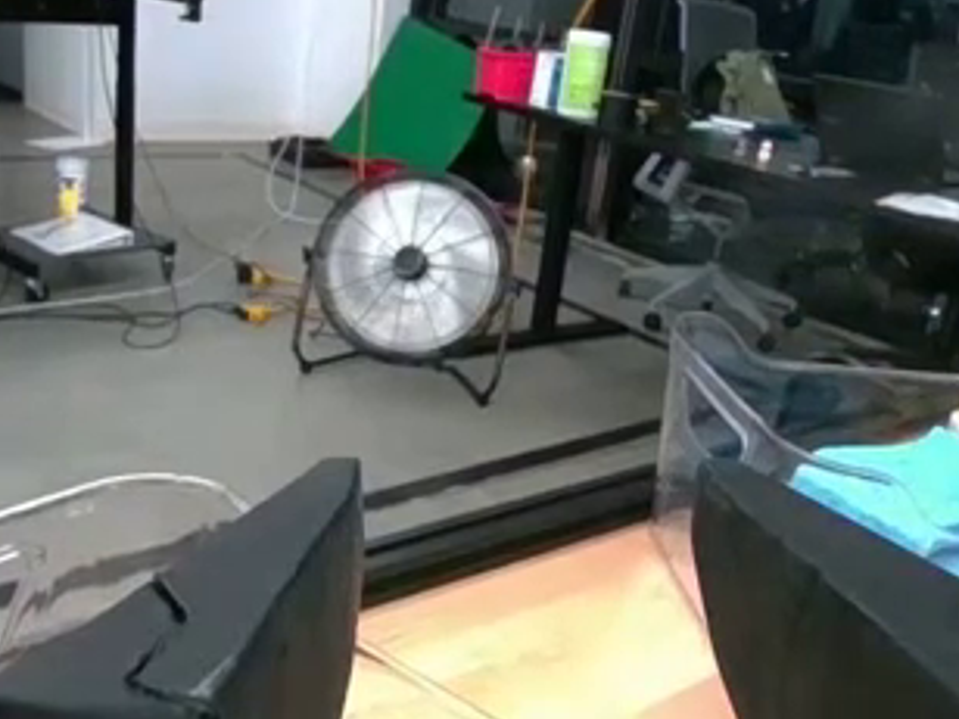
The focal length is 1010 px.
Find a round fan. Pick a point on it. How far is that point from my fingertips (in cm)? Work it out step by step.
Where the fingertips would meet: pixel (523, 525), depth ≈ 11.0 cm
Round fan: pixel (409, 278), depth ≈ 241.9 cm
Forward = object depth - fingertip depth = 241.9 - 11.0 = 230.9 cm
Right of the fingertips ≈ -5.8 cm
Down from the fingertips ≈ -18.7 cm
Straight-line distance = √(forward² + right² + down²) = √(230.9² + (-5.8)² + (-18.7)²) = 231.7 cm
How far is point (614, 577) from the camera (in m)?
0.45
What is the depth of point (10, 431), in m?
2.09
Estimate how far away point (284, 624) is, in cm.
7.7
